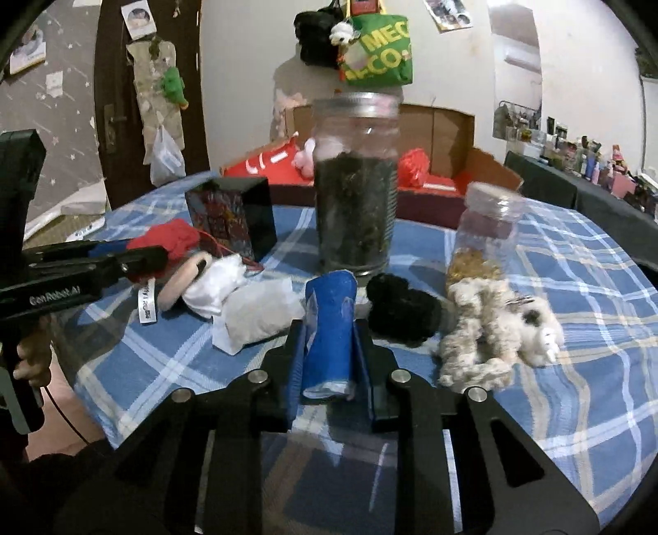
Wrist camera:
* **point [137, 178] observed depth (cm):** 102
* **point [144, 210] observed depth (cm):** 36
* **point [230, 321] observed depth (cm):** 14
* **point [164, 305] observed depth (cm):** 14
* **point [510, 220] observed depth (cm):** 12
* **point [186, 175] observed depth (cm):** 138
